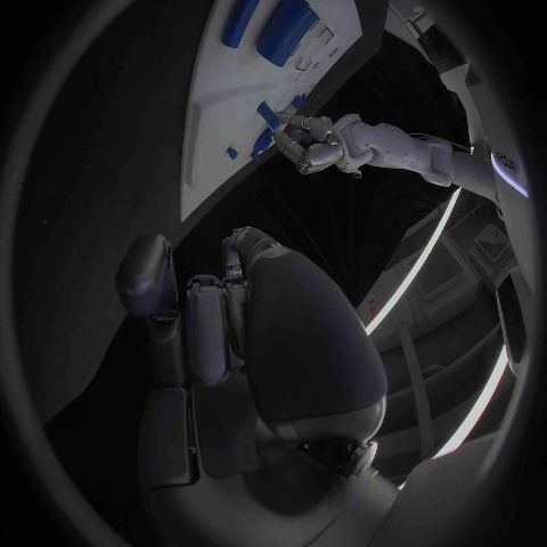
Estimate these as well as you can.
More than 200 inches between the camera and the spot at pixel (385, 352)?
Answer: No.
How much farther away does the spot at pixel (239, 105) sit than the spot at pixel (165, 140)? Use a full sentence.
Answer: The depth of the spot at pixel (239, 105) exceeds that of the spot at pixel (165, 140) by 1.2 inches.
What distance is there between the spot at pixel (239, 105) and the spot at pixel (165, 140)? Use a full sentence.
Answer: The Euclidean distance from the spot at pixel (239, 105) to the spot at pixel (165, 140) measures 3.6 inches.
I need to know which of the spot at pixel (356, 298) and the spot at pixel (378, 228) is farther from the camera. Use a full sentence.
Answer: Between the spot at pixel (356, 298) and the spot at pixel (378, 228), the more distant from the lens is the spot at pixel (356, 298).
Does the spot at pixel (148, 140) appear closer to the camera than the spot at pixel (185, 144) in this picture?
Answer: Yes.
